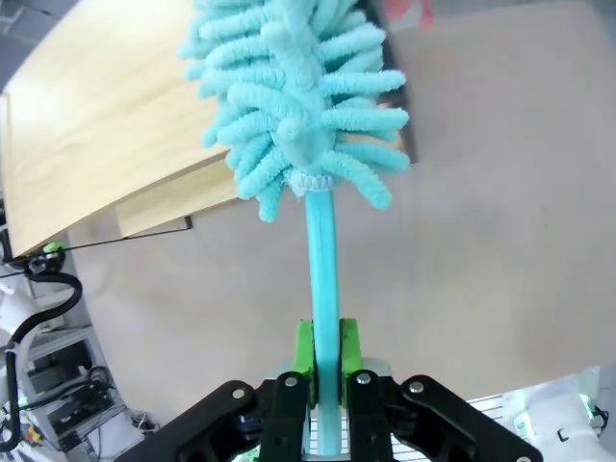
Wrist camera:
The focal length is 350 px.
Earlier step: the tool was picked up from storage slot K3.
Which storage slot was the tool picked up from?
The tool was picked up from storage slot K3.

Relative to the camera, is pixel <89, 392> nearer than pixel <372, 425>? True or false?
false

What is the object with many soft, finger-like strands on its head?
It is a duster.

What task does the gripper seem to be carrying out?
It seems to be holding a duster by its handle, perhaps to dust the wooden surface.

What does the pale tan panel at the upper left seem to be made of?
Light-coloured wood

Check which of pixel <393, 270> and pixel <456, 432> is farther from the camera.
pixel <393, 270>

Depth to the soft teal duster at <294, 95>, please.
11.6 cm

Measure the straight-line distance from the soft teal duster at <294, 95> to pixel <89, 392>.
238.6 cm

